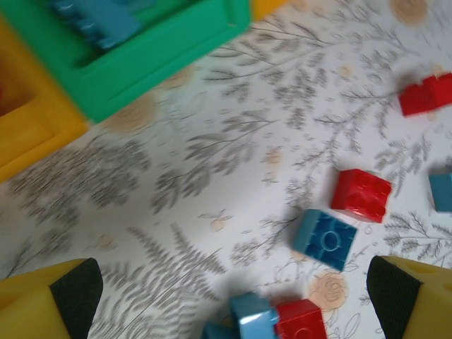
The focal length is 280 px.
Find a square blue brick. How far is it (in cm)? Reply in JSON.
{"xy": [325, 239], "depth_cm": 18.5}
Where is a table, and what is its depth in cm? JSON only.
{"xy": [212, 156], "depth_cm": 19.6}
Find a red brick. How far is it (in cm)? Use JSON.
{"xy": [300, 320], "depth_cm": 17.4}
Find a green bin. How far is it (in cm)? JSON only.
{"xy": [163, 67], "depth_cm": 16.0}
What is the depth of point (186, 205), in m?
0.189
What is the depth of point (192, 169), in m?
0.193
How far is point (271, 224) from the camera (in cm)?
19.9
